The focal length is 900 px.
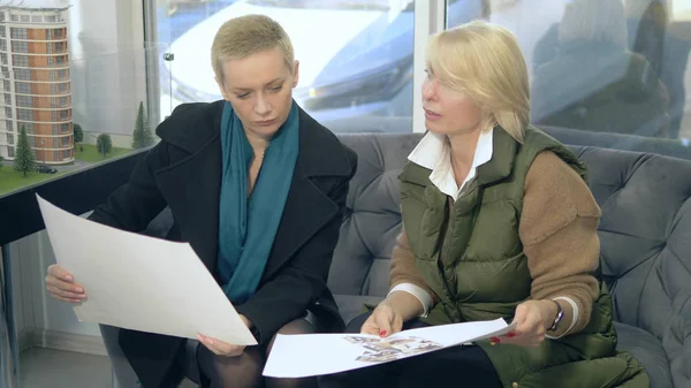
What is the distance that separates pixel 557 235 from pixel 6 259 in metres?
1.32

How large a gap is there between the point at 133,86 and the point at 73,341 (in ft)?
3.11

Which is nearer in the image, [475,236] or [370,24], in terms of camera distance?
[475,236]

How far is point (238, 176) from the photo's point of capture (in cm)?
195

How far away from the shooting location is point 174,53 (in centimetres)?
312

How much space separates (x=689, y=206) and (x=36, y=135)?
1593 millimetres

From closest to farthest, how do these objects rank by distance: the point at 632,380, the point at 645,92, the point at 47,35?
the point at 632,380, the point at 47,35, the point at 645,92

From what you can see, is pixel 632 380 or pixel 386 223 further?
pixel 386 223

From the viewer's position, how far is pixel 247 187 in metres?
1.96

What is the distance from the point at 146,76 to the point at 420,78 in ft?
2.81

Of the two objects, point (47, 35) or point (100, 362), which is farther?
point (100, 362)

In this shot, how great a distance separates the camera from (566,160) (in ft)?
5.89

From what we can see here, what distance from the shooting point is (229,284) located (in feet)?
6.38

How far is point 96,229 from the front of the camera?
5.38ft

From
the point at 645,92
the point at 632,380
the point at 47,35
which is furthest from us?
the point at 645,92

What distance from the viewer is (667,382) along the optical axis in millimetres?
1947

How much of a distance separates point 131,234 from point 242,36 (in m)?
0.48

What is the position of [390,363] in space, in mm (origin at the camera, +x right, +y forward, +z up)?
(91, 1798, -339)

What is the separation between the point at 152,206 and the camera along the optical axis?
6.75ft

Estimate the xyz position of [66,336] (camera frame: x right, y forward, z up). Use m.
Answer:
(-0.94, 3.01, -0.48)

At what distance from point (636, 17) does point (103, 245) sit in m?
1.78

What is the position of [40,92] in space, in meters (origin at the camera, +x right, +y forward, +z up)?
(-0.74, 2.18, 0.25)

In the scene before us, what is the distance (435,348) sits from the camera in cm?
145
